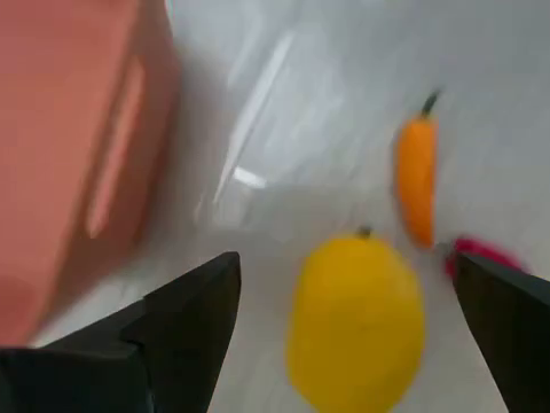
What distance is point 122,43 from the camera at?
(A) 9.0 centimeters
(B) 4.5 centimeters
A
i need the depth for point 339,140
(A) 9.3 centimeters
(B) 15.7 centimeters
B
Please tell me the depth of point 181,269 as seen from the camera.
(A) 32.7 centimeters
(B) 15.9 centimeters
B
distance camera point 331,139
(A) 15.8 centimeters
(B) 27.5 centimeters
A
Camera distance of point 45,255?
(A) 15.5 centimeters
(B) 26.5 centimeters
A
How far is point 474,216 from me, looking through this camera?
(A) 15.7 centimeters
(B) 22.8 centimeters
(C) 10.7 centimeters
A
Where along the depth axis is point 237,353, counting from the camera?
(A) 102.3 centimeters
(B) 29.5 centimeters
(C) 55.0 centimeters
(D) 15.8 centimeters
D
Measure the straight-line distance from point 45,255 to point 181,269.
(A) 2.5 centimeters
(B) 5.2 centimeters
(C) 1.2 centimeters
(D) 10.9 centimeters
B
